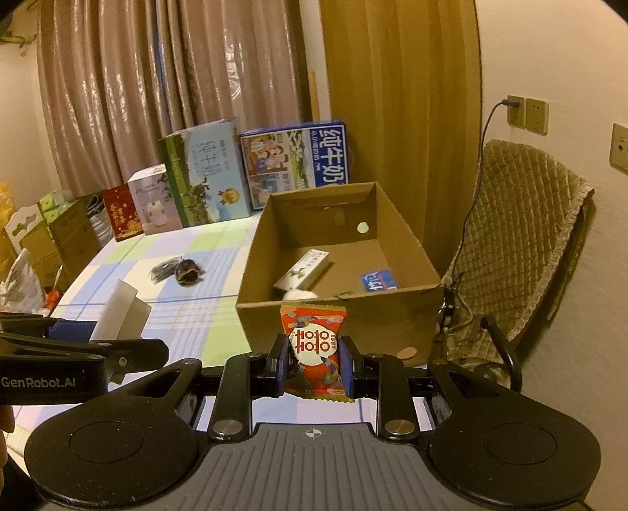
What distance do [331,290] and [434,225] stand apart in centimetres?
65.2

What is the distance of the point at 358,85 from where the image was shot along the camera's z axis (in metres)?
0.702

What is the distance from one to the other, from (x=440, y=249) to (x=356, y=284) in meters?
0.679

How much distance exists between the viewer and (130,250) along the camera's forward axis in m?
0.728

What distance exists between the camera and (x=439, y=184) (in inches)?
35.08

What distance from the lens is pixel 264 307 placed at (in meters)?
0.285

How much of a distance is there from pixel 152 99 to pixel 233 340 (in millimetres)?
1617

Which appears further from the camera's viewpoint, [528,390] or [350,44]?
[528,390]

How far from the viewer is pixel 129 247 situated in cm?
74.4

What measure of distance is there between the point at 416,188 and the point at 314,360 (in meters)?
0.895

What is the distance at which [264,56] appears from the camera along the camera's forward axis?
127.6cm

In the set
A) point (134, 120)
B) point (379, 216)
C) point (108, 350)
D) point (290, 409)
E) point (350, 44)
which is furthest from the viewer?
point (134, 120)

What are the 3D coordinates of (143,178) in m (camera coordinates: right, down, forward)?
(-0.472, -0.261, 0.689)

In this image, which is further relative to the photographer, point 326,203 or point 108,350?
point 326,203

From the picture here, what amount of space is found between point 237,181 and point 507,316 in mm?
810

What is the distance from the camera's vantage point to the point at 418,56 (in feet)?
2.129

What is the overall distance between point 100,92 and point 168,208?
4.408 feet

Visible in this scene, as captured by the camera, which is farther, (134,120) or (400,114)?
(134,120)

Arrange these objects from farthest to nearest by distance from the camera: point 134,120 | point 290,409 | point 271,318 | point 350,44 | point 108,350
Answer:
1. point 134,120
2. point 350,44
3. point 290,409
4. point 271,318
5. point 108,350

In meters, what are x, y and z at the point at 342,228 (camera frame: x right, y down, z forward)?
(0.060, -0.089, 0.600)

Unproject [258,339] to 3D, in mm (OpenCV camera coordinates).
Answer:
(-59, 72, 309)

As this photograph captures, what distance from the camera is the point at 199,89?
1.303 m

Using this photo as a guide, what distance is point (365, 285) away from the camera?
449mm
